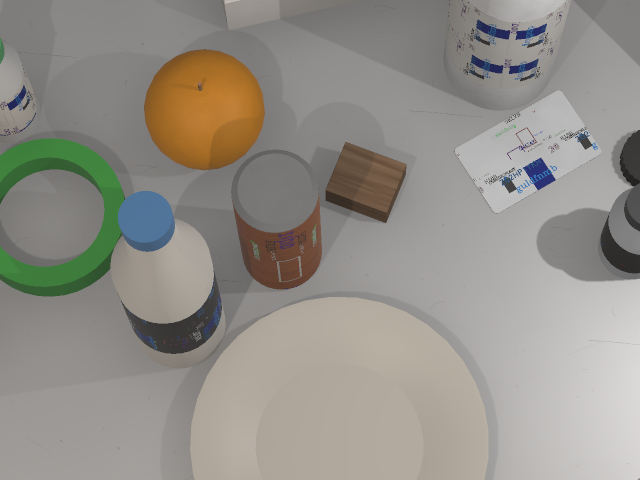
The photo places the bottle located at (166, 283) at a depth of 113 centimetres.
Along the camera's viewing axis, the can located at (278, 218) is 118 centimetres out.
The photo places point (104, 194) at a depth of 130 centimetres.
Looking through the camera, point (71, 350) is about 129 centimetres away.
